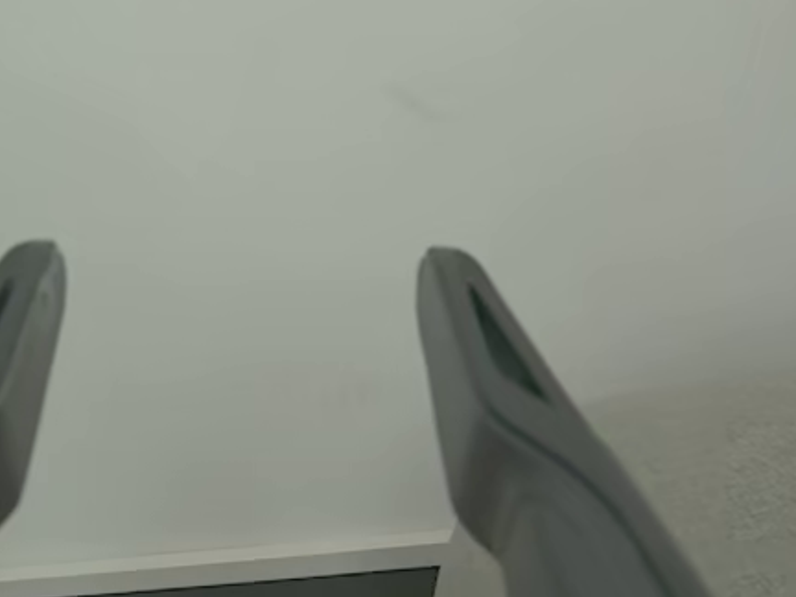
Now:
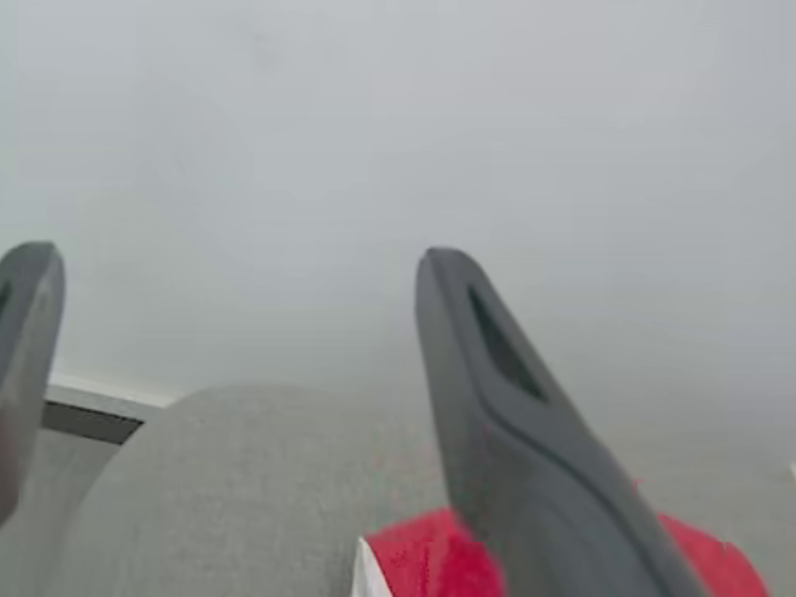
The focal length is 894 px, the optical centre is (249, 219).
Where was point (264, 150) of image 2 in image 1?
[449, 214]
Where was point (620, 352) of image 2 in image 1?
out of view
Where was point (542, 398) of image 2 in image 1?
on the gripper
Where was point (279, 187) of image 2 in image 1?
[475, 248]
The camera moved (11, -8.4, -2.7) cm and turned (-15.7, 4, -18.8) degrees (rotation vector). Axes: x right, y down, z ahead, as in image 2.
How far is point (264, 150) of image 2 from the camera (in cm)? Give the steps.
In image 1: (449, 214)
Lens distortion: small
Without the rotation = (449, 214) rotated by (15.7, -4, 18.8) degrees = (421, 26)
Disparity in x = 421 - 264 = 157 px
Pixels from centre = 421 - 249 = 172 px
Depth = (focal length * move right - pixels from centre * move ahead) / disparity = (894 * 11 - 172 * (-2.7)) / 157 = (9834 - (-464.4)) / 157 = 10298.4 / 157 = 65.6 cm
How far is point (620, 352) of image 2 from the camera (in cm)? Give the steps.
In image 1: out of view, so can't triangulate
Estimated depth: about 72.0 cm
